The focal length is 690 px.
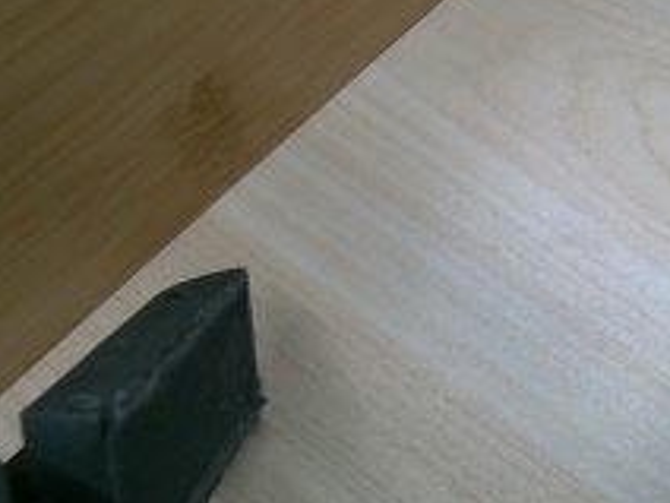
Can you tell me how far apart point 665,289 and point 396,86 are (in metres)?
0.063

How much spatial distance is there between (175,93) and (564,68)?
0.073m

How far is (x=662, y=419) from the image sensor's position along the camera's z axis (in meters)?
0.093

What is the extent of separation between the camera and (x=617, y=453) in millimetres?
92

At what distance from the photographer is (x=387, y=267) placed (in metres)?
0.114

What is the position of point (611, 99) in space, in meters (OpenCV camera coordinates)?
(0.053, -0.029, 0.124)

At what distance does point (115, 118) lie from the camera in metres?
0.101

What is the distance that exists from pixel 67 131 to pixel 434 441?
64 mm

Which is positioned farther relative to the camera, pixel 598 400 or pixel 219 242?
pixel 219 242

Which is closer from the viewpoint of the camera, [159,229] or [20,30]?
[20,30]

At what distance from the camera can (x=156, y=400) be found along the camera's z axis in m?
0.069

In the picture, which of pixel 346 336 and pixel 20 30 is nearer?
pixel 20 30

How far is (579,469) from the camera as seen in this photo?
9.2 centimetres

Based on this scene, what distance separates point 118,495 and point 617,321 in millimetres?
74

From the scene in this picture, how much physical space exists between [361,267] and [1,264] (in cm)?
5.0

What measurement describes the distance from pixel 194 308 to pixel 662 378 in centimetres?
6.7

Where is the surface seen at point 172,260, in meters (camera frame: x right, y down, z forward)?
(-0.026, 0.002, 0.121)

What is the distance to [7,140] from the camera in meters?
0.092

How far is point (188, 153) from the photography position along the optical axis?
11.4cm

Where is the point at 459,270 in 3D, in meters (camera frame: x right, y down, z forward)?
(0.021, 0.003, 0.111)

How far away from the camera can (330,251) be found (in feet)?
0.384
